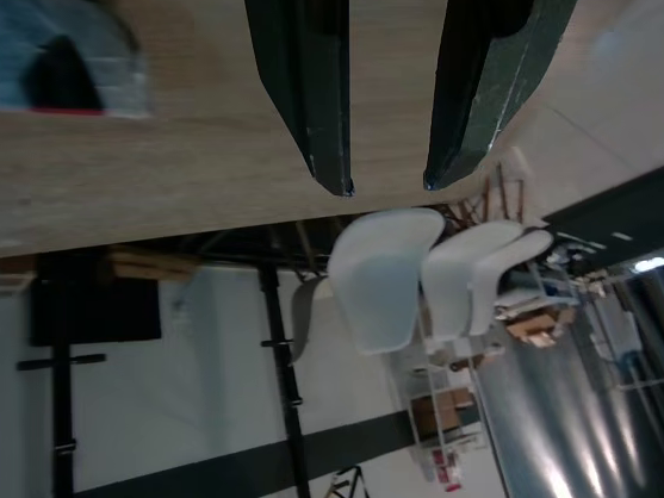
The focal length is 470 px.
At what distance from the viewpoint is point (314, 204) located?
558 mm

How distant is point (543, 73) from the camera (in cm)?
7.2

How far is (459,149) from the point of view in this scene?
0.282ft

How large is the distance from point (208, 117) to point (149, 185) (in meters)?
0.115

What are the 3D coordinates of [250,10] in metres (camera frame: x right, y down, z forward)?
(-0.012, -0.035, 0.069)

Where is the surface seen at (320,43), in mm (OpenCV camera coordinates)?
(-2, -29, 67)

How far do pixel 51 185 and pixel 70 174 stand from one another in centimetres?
2.5

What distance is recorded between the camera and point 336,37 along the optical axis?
6.7 centimetres

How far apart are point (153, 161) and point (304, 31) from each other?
14.94 inches

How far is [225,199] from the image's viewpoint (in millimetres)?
504

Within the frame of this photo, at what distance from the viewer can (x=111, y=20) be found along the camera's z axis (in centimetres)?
20.5

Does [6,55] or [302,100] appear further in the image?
[6,55]

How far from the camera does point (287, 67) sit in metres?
0.071

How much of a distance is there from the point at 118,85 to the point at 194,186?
26.5 centimetres

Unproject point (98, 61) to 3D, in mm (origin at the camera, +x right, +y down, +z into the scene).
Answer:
(-96, -77, 196)

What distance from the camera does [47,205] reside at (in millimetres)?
445

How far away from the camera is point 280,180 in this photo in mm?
488

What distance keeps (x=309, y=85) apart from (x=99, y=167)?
0.386 metres

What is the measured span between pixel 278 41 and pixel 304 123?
1.4cm
